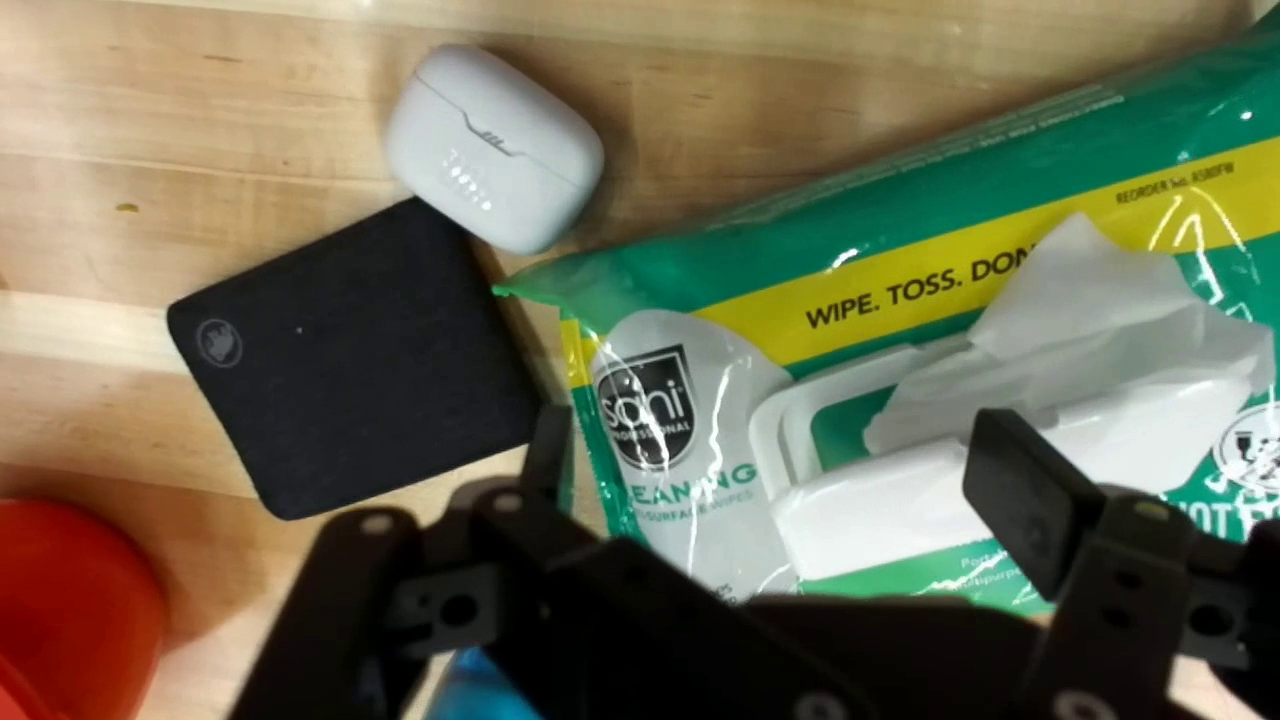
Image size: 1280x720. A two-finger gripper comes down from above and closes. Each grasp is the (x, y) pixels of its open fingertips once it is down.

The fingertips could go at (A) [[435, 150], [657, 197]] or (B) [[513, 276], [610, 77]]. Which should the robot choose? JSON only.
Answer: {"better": "B", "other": "finger_hits_object"}

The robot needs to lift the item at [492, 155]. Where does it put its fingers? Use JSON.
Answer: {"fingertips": [[457, 238], [563, 52]]}

